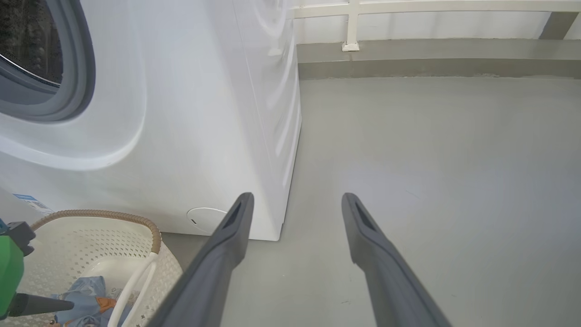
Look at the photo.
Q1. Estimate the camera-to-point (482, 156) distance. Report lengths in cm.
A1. Around 53 centimetres.

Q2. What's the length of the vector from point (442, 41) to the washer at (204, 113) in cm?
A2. Around 106 centimetres.

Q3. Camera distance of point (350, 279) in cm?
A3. Around 38 centimetres.

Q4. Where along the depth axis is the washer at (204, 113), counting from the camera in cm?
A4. Around 23 centimetres.

